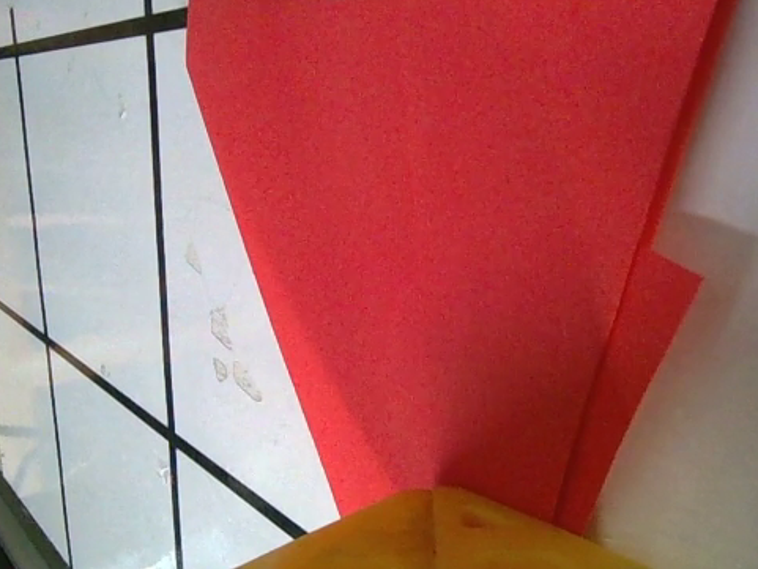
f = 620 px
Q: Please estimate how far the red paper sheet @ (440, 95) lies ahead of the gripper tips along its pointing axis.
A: 0.018 metres.
